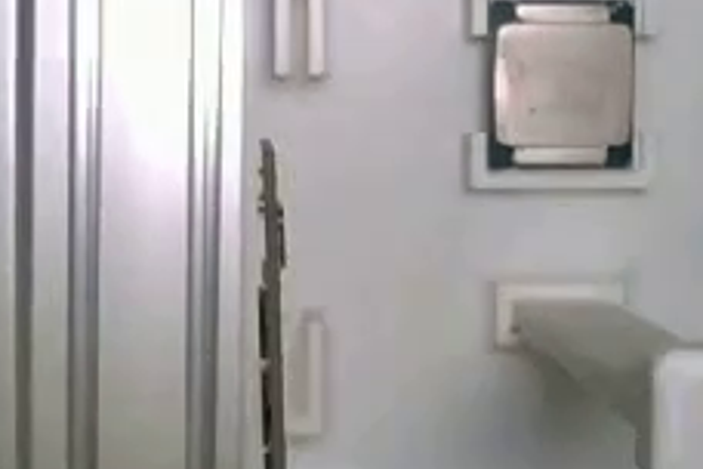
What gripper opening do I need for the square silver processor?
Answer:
Maybe 4.2 cm.
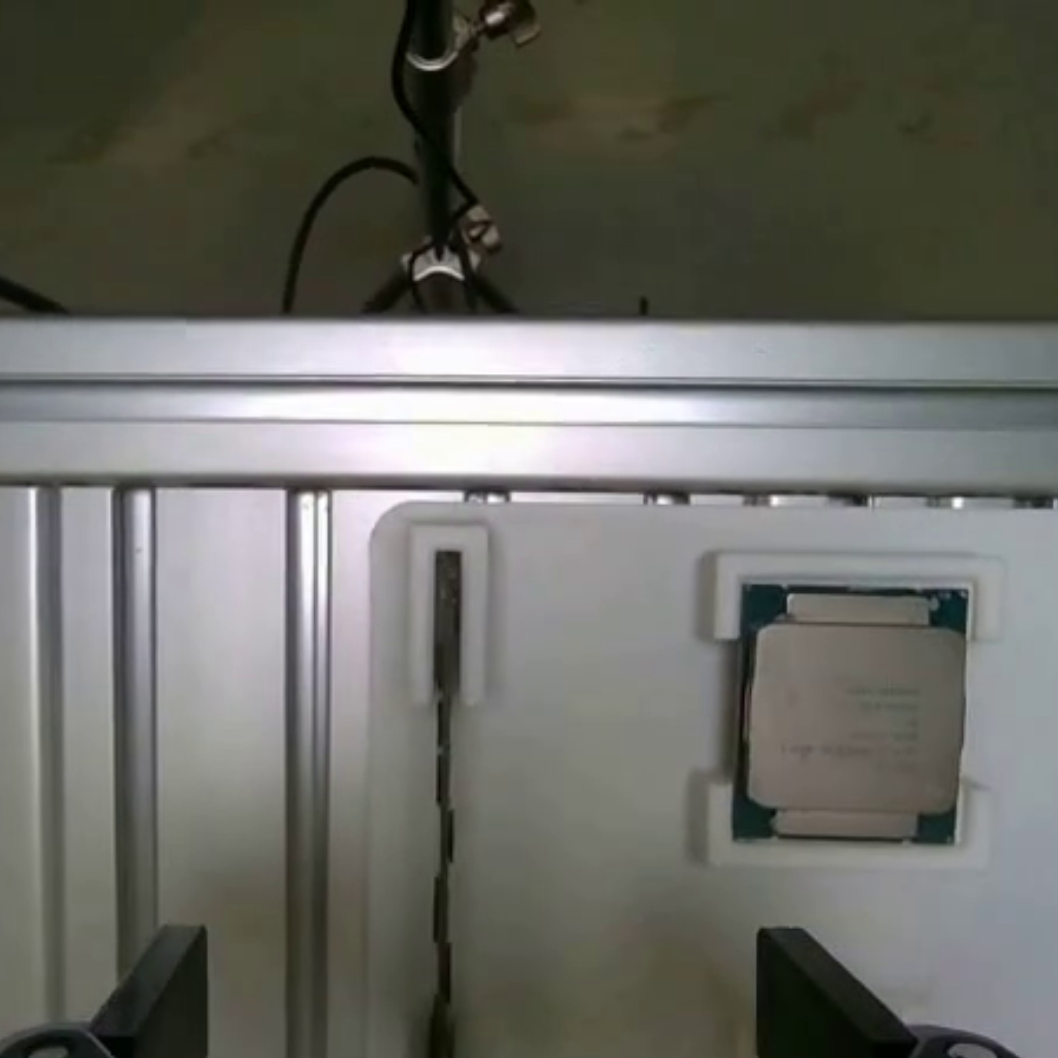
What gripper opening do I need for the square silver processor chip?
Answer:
Maybe 4.2 cm.
